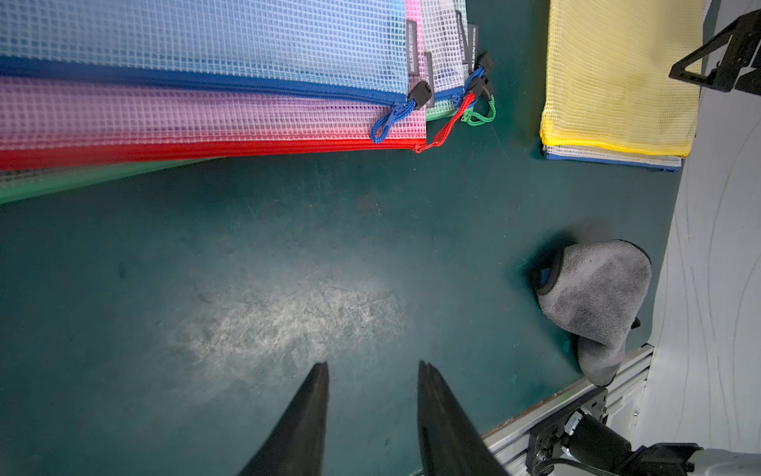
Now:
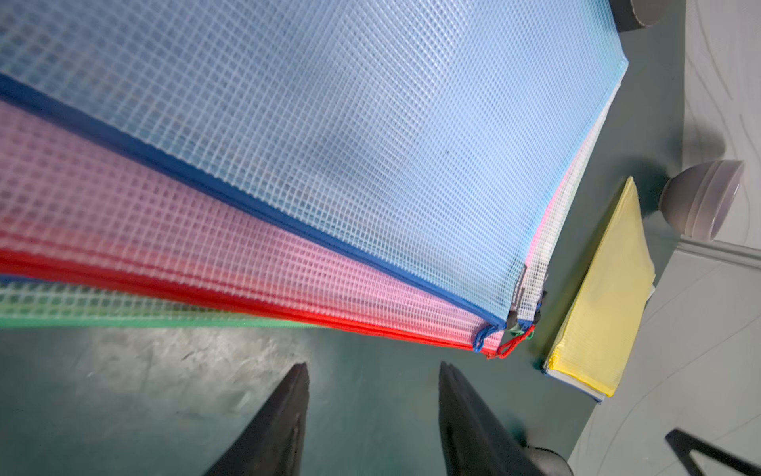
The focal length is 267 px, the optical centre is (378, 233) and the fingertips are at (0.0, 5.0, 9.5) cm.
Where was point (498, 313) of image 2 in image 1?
[390, 89]
